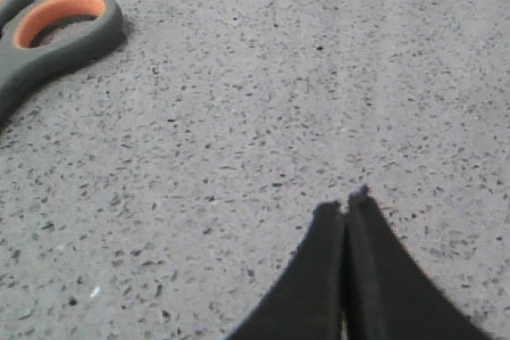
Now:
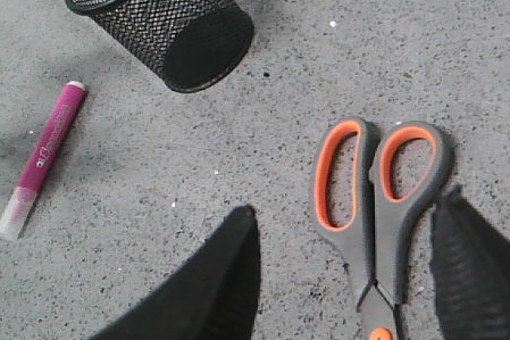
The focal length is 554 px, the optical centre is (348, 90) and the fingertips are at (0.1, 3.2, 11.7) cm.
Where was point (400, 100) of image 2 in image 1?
out of view
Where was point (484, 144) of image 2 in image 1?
[165, 34]
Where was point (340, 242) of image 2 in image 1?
out of view
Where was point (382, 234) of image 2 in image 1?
out of view
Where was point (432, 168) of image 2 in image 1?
[84, 30]
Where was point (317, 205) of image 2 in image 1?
out of view
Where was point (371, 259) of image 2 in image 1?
out of view
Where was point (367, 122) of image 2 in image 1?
out of view
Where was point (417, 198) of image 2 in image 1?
[52, 50]
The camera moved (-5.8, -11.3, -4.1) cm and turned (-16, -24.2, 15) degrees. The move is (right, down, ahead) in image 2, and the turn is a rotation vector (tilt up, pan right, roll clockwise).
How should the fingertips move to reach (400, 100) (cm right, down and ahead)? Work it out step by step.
In image 1: out of view, so can't triangulate
Depth ≈ 32.3 cm
Right of the camera = (x − centre x) × depth / focal length = (400 − 348) × 32.3 / 554 = 3.0 cm
Down from the camera = (y − centre y) × depth / focal length = (100 − 90) × 32.3 / 554 = 0.6 cm
From the fingertips = (right, down, depth) − fingertips = (3.0, 0.6, 32.3) − (0.1, 3.2, 11.7) = (2.9, -2.6, 20.6) cm
Between the fingers? no
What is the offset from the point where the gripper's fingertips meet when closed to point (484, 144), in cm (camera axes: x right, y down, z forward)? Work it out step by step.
In image 1: (165, 34)
Lens distortion: small
With the camera's turn undone = (165, 34) rotated by (16, 24.2, -15) degrees = (372, -104)
Shift in y = -104 − 144 = -248 px
Pixels from centre = -104 − 90 = -194 px
Depth = (focal length × move down − pixels from centre × move ahead) / shift = (554 × (-11.3) − (-194) × (-4.1)) / (-248) = (-6260.2 − 795.4) / (-248) = -7055.6 / (-248) = 28.5 cm
Right of the camera = (x − centre x) × depth / focal length = (484 − 348) × 28.5 / 554 = 7.0 cm
Down from the camera = (y − centre y) × depth / focal length = (144 − 90) × 28.5 / 554 = 2.8 cm
From the fingertips = (right, down, depth) − fingertips = (7.0, 2.8, 28.5) − (0.1, 3.2, 11.7) = (6.9, -0.4, 16.8) cm
Between the fingers? no
